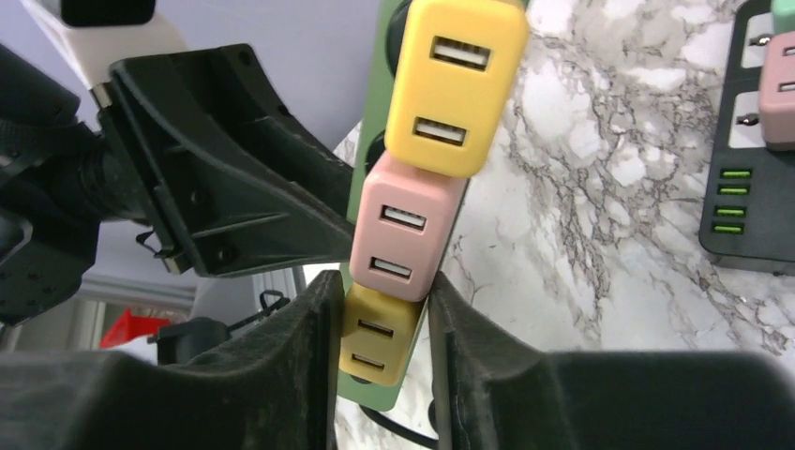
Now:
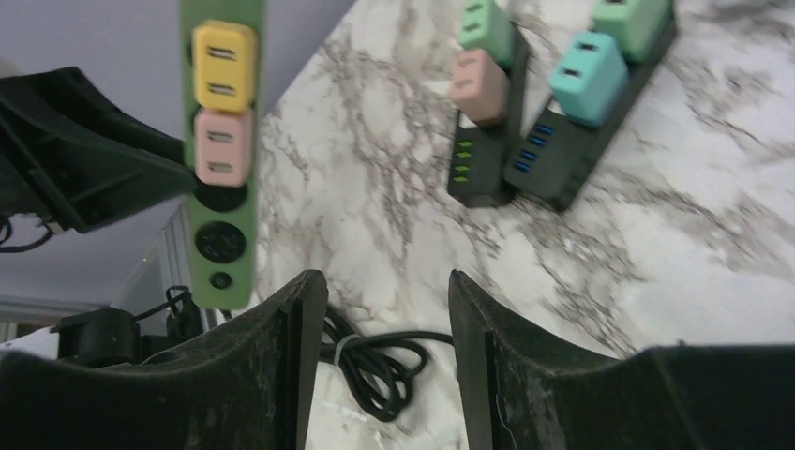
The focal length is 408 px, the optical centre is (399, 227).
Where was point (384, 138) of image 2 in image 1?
[559, 143]
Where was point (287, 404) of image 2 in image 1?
on the gripper
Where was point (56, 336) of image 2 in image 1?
[154, 346]
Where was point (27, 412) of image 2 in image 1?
on the gripper
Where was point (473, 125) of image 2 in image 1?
[756, 145]
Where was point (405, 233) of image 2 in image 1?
[597, 283]
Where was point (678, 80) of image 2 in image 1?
out of view
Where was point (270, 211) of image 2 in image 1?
hidden
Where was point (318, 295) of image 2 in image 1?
on the gripper
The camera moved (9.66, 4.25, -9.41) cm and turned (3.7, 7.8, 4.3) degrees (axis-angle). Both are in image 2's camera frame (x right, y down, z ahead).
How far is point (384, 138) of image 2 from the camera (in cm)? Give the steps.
In image 1: (559, 143)
Lens distortion: small
Corrected for the turn = (559, 143) rotated by (-3.7, -7.8, -4.3) degrees = (491, 164)
Disparity in x = 491 − 384 = 107 px
Pixels from centre = 491 − 399 = 92 px
Depth = (focal length × move right − pixels from centre × move ahead) / disparity = (408 × 9.66 − 92 × (-9.41)) / 107 = (3941.28 − (-865.72)) / 107 = 4807 / 107 = 44.9 cm
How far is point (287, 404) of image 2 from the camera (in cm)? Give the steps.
In image 1: it moves with the camera, so can't triangulate
Depth by eye ≈ 9.9 cm
